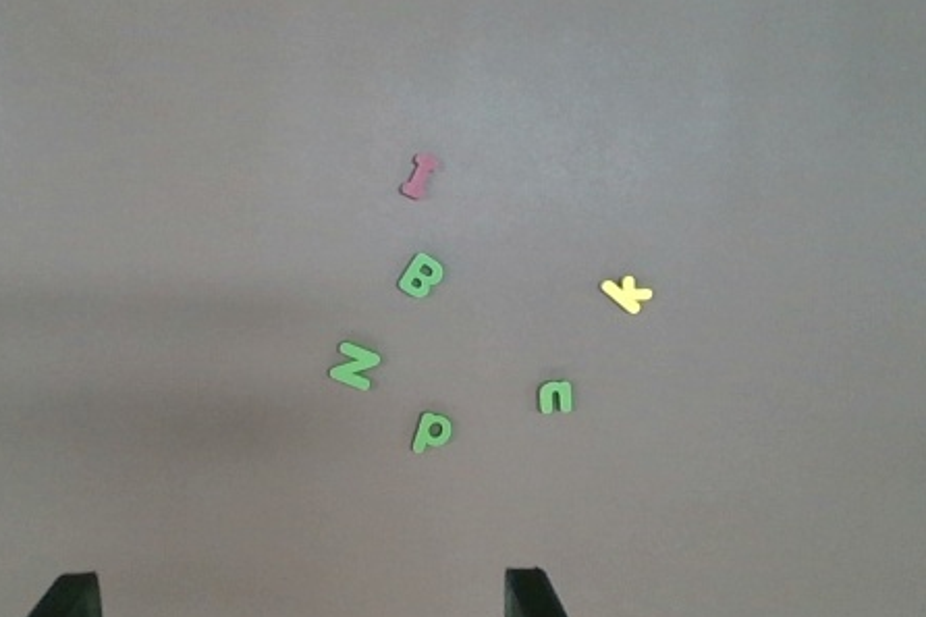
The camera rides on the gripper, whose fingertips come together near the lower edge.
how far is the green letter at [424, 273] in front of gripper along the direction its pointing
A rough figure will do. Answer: 44 centimeters
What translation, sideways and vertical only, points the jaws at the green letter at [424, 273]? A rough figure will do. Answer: 6 centimeters to the right / 3 centimeters up
